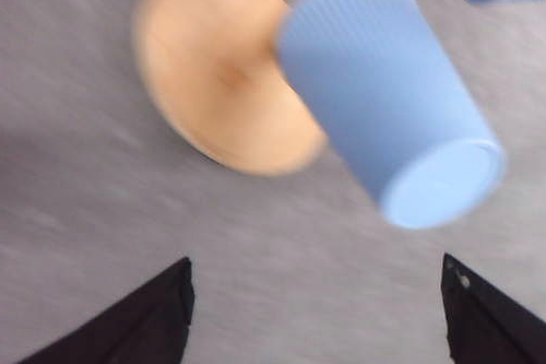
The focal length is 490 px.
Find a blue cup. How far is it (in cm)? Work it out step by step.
Location: (361, 56)
Edges: (328, 133), (450, 62)
Size in pixels = √((450 − 328)² + (133 − 62)²) = 141 px
Physical size ≈ 6.4 cm
Distance from the camera = focal length × physical size ÷ size in pixels = 490 × 6.4 ÷ 141 = 22.2 cm
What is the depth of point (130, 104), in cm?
30.7
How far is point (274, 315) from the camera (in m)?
0.329
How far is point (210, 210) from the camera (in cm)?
32.0
